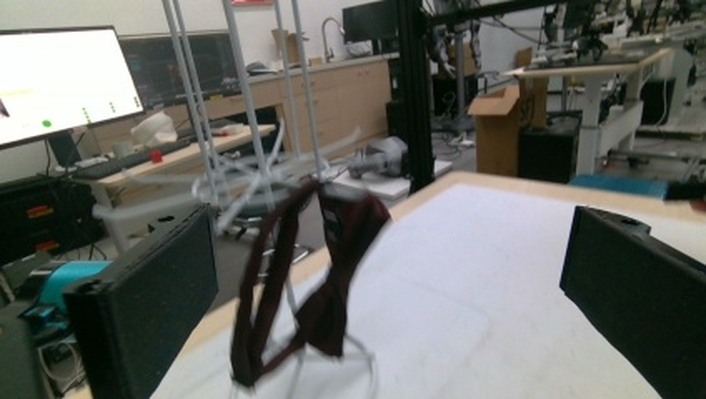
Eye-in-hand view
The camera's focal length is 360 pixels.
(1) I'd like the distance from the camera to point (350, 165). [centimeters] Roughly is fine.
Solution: about 271cm
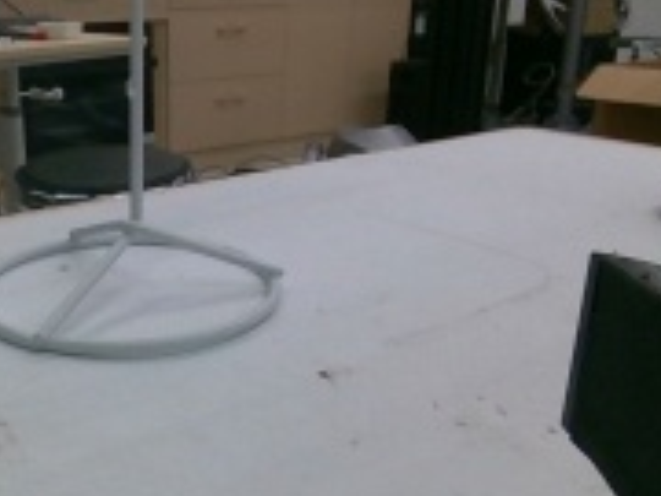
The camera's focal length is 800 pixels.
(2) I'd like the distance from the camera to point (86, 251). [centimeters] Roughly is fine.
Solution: about 40cm
